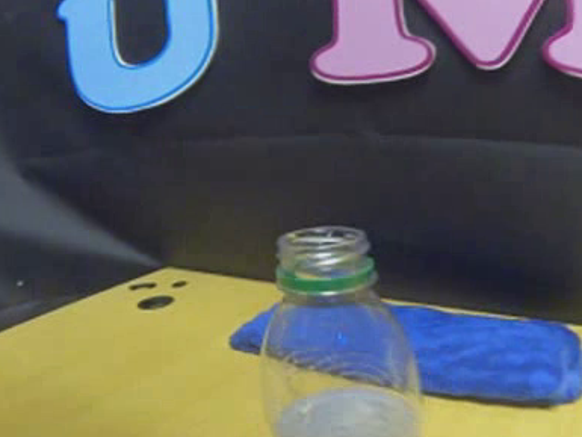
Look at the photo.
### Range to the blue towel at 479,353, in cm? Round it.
It's 37 cm away.

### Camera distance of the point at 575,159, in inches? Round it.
Estimated at 16 in.

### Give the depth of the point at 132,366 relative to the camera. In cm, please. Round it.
Its depth is about 45 cm.

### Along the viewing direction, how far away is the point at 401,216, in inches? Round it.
That's 20 in.

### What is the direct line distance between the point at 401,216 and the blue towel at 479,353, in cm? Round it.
20 cm

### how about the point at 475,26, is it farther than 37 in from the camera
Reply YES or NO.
NO

